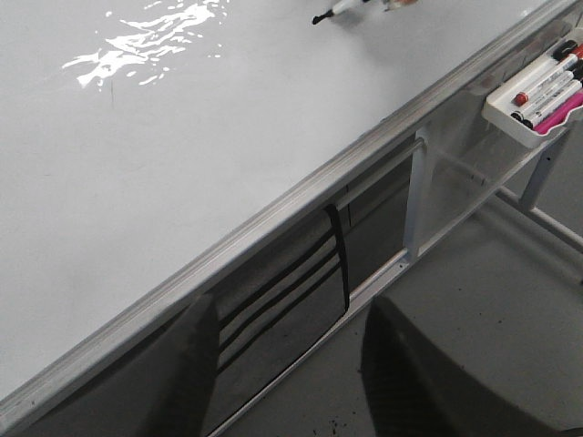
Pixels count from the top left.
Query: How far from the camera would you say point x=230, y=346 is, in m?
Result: I'd say 0.491 metres.
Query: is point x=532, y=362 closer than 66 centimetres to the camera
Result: No
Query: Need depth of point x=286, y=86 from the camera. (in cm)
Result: The depth is 33.3 centimetres.
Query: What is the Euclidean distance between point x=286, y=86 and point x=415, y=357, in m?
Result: approx 0.275 metres
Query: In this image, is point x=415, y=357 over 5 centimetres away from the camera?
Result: Yes
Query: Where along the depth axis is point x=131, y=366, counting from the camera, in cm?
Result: The camera is 7.8 centimetres from point x=131, y=366.
